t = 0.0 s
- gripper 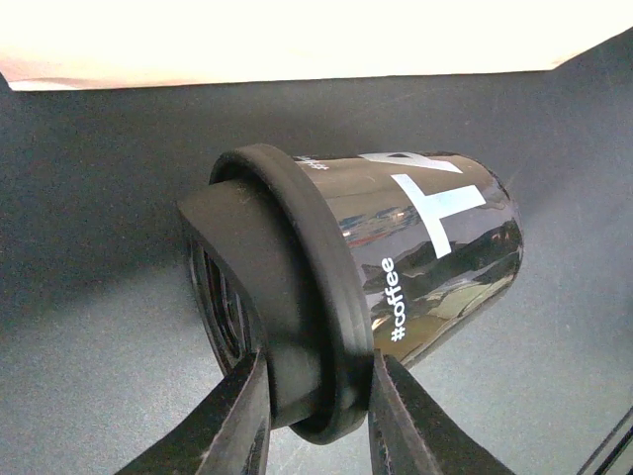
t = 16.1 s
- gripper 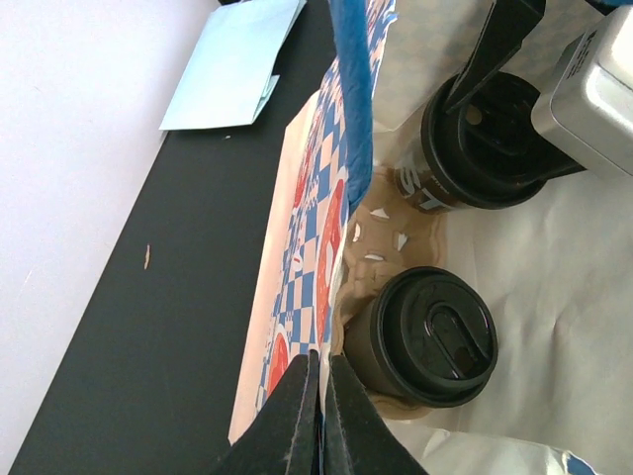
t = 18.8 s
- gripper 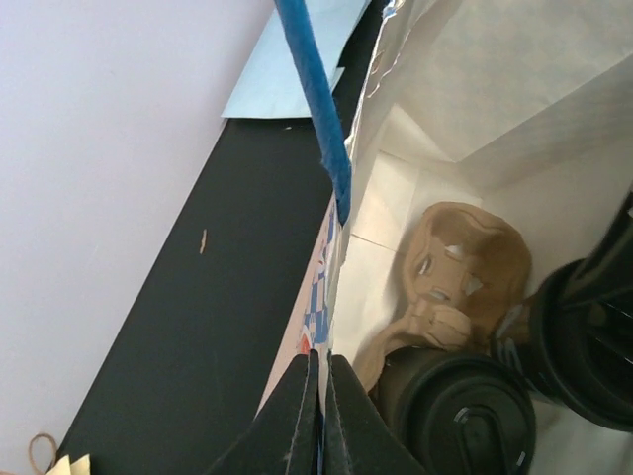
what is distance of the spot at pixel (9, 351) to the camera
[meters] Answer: 0.520 m
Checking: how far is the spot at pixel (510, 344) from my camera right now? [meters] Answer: 0.234 m
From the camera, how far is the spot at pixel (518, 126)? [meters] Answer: 0.254 m
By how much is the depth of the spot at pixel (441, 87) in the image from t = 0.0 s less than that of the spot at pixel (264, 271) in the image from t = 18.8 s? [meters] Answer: 0.302 m
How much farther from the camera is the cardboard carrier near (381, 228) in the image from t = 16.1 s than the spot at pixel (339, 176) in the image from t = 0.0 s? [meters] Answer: 0.249 m
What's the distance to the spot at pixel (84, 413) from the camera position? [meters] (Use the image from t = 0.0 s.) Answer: 0.140 m
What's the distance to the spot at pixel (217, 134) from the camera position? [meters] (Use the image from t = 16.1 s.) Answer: 0.616 m
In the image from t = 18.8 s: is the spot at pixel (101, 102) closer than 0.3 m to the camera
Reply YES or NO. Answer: NO
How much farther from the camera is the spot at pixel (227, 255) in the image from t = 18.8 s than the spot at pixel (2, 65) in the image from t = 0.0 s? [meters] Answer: 0.439 m
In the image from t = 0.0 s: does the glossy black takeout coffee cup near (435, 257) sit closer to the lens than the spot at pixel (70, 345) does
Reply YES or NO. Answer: YES
